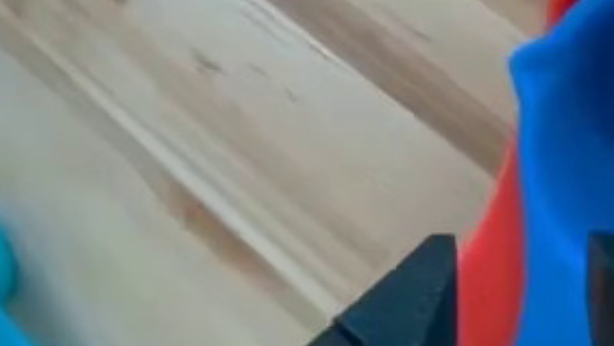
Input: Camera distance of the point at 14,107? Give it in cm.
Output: Depth: 37.0 centimetres.
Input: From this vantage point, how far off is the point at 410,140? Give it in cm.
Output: Looks like 23.6 centimetres.
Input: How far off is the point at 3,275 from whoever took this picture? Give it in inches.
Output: About 15.2 inches from the camera.
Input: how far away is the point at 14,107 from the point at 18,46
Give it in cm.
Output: The distance is about 3.0 centimetres.
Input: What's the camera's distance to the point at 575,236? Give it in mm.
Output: 147 millimetres.
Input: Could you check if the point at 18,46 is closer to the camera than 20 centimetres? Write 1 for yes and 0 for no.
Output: 0
